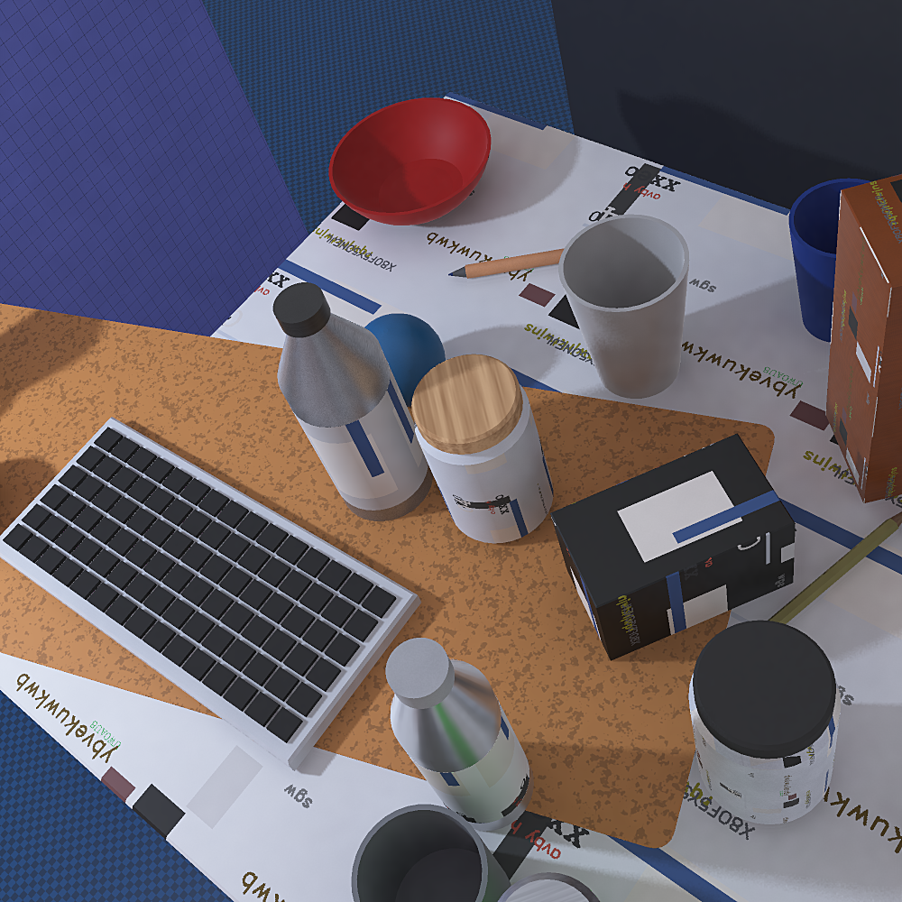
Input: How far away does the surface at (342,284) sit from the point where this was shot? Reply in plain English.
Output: 924 mm from the camera.
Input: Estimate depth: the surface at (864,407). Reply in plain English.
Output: It's roughly 658 mm from the lens.
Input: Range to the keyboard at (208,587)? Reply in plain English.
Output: About 770 mm.
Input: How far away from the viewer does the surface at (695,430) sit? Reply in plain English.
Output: 774 mm.
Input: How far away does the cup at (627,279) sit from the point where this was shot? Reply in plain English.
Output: Looks like 788 mm.
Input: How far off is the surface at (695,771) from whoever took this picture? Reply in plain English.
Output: Looks like 650 mm.
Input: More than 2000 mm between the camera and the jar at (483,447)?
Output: nope
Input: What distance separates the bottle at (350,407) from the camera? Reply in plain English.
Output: Depth: 686 mm.
